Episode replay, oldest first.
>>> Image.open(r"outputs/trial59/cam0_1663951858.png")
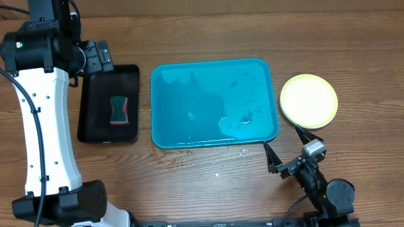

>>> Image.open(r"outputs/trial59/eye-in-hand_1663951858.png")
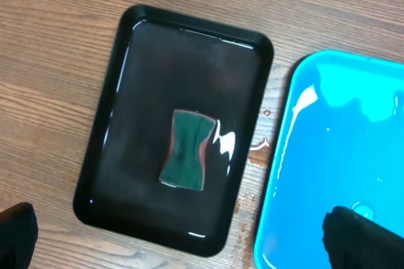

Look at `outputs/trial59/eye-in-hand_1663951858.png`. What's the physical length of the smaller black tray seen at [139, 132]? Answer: 11.5 inches
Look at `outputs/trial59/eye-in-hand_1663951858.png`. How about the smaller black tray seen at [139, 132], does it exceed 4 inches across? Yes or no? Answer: yes
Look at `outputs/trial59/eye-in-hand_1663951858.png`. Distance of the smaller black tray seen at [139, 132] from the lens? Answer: 15.3 inches
